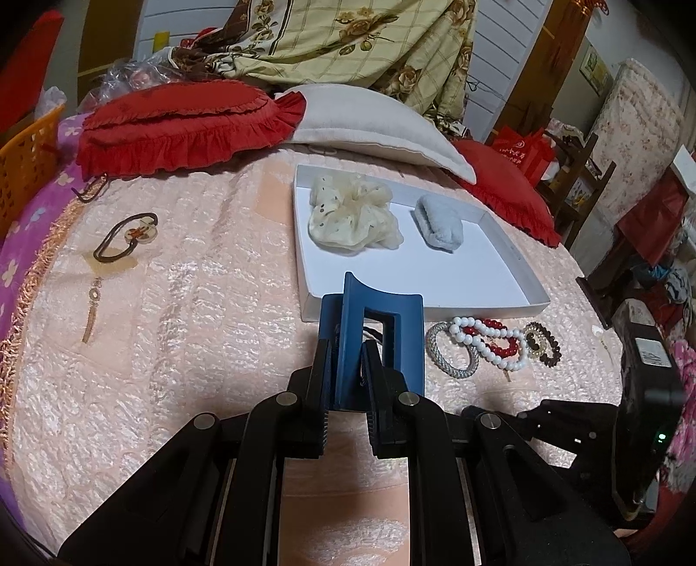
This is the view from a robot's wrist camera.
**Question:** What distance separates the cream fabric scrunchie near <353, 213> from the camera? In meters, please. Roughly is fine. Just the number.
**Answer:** 0.26

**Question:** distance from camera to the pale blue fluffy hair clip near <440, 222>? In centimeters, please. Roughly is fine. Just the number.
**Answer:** 31

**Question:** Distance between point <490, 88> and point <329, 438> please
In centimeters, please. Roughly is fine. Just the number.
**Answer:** 154

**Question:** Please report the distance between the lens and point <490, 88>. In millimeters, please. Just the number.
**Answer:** 931

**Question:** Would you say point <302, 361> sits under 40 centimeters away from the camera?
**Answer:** yes

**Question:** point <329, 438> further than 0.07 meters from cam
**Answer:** yes

